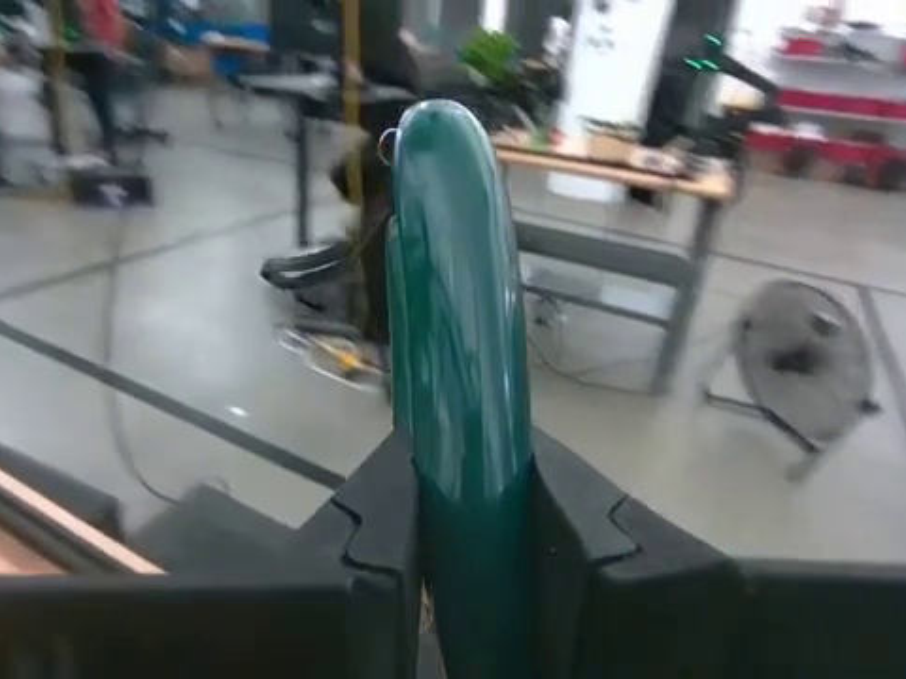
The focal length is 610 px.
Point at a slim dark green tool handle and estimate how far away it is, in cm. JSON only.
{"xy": [463, 404], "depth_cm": 8.4}
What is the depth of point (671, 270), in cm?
227.5
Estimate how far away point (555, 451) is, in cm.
9.1
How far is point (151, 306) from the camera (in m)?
2.853
